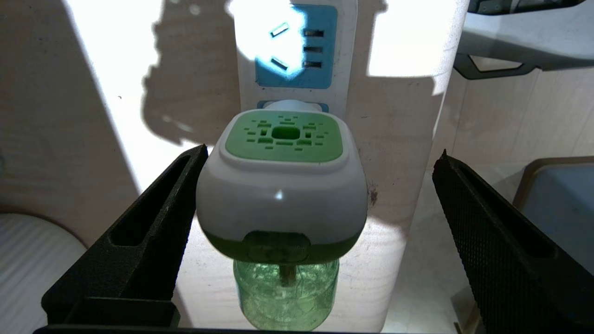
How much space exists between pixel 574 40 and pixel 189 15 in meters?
0.75

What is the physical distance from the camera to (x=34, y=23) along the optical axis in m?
0.16

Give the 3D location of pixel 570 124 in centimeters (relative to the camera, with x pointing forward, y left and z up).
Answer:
(96.1, -89.3, 15.5)

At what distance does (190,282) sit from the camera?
0.27 m

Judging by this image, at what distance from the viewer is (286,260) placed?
0.08 meters

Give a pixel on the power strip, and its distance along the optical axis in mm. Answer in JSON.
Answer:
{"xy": [343, 55], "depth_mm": 130}

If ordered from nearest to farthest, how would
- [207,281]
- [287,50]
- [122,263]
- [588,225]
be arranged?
[122,263]
[287,50]
[207,281]
[588,225]

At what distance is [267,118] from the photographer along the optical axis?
100 mm

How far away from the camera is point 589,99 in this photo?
0.91 metres

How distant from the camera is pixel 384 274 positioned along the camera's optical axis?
0.862 ft

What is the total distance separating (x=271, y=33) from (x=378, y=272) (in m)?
0.21

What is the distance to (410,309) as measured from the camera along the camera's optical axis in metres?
1.56

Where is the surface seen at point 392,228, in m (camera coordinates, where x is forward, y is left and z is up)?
(0.230, -0.074, -0.044)

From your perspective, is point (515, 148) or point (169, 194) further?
point (515, 148)

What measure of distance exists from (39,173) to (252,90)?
0.18m

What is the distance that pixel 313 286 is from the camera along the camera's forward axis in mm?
114

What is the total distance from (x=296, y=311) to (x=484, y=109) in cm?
104.4

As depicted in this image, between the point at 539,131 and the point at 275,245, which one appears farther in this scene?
the point at 539,131
